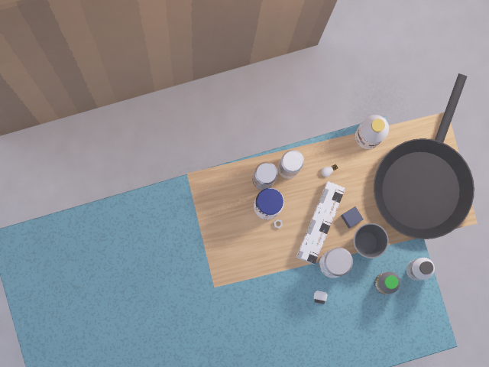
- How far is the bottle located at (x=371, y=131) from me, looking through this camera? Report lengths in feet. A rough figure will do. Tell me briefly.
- 9 feet from the camera.
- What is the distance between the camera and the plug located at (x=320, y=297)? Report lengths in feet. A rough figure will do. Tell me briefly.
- 10 feet from the camera.
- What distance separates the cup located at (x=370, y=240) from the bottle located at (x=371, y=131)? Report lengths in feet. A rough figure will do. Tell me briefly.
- Around 1 foot, point to point.
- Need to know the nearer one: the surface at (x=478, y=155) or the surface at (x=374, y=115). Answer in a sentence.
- Pretty sure it's the surface at (x=374, y=115).
